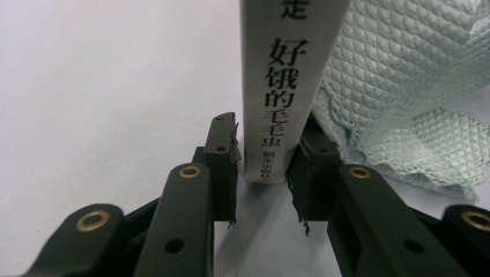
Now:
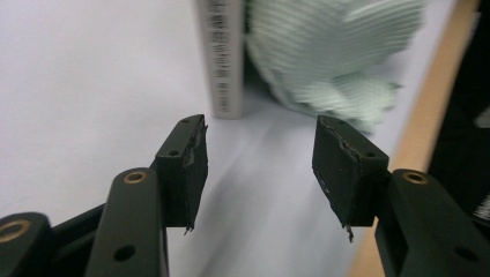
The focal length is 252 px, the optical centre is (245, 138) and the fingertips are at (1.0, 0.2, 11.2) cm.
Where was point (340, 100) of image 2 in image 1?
[430, 158]
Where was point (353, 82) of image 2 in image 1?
[439, 124]
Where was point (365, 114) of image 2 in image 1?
[466, 177]
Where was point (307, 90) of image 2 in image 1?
[385, 146]
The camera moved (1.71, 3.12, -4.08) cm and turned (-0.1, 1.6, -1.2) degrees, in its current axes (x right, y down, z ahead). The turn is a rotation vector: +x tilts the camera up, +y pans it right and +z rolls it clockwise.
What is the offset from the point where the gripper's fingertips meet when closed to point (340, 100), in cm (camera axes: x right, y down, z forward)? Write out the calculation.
Same point in image 1: (430, 158)
Lens distortion: small
With the camera's turn undone = (430, 158) rotated by (0.1, -1.6, 1.2) degrees = (419, 161)
Disparity in x = 419 - 340 = 79 px
Pixels from centre = 419 - 245 = 174 px
Depth = (focal length * move right - pixels from centre * move ahead) / disparity = (252 * 1.71 - 174 * (-4.08)) / 79 = (430.92 - (-709.92)) / 79 = 1140.84 / 79 = 14.4 cm
Right of the camera = (x - centre x) * depth / focal length = (340 - 245) * 14.4 / 252 = 5.4 cm
Down from the camera = (y - centre y) * depth / focal length = (100 - 138) * 14.4 / 252 = -2.2 cm
From the fingertips = (right, down, depth) - fingertips = (5.4, -2.2, 14.4) - (1.0, 0.2, 11.2) = (4.4, -2.4, 3.2) cm
Would closing now pinch that exact spot? no
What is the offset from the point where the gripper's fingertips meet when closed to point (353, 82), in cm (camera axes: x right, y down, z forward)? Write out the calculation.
Same point in image 1: (439, 124)
Lens distortion: small
With the camera's turn undone = (439, 124) rotated by (0.1, -1.6, 1.2) degrees = (428, 128)
Disparity in x = 428 - 353 = 75 px
Pixels from centre = 428 - 245 = 183 px
Depth = (focal length * move right - pixels from centre * move ahead) / disparity = (252 * 1.71 - 183 * (-4.08)) / 75 = (430.92 - (-746.64)) / 75 = 1177.56 / 75 = 15.7 cm
Right of the camera = (x - centre x) * depth / focal length = (353 - 245) * 15.7 / 252 = 6.7 cm
Down from the camera = (y - centre y) * depth / focal length = (82 - 138) * 15.7 / 252 = -3.5 cm
From the fingertips = (right, down, depth) - fingertips = (6.7, -3.5, 15.7) - (1.0, 0.2, 11.2) = (5.7, -3.7, 4.5) cm
Would closing now pinch that exact spot? no
